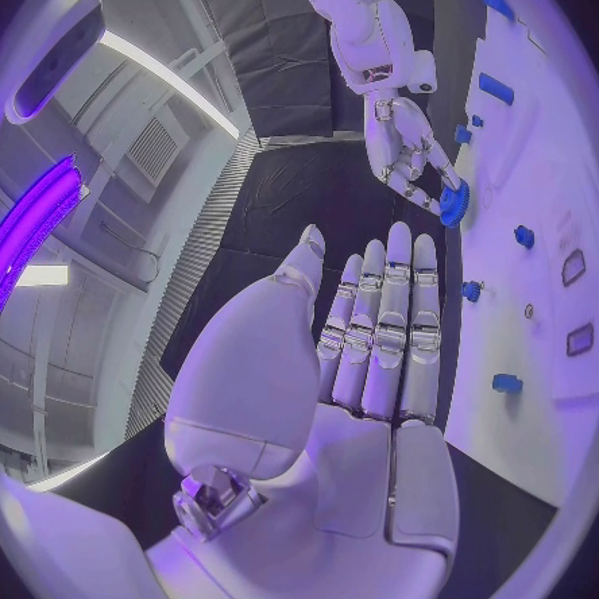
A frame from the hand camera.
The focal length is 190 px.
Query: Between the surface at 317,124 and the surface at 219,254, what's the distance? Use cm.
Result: 100.5
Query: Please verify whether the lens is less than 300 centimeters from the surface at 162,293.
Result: yes
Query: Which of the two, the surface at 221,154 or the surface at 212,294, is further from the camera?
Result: surface at 221,154
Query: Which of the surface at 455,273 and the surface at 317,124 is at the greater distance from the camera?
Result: surface at 317,124
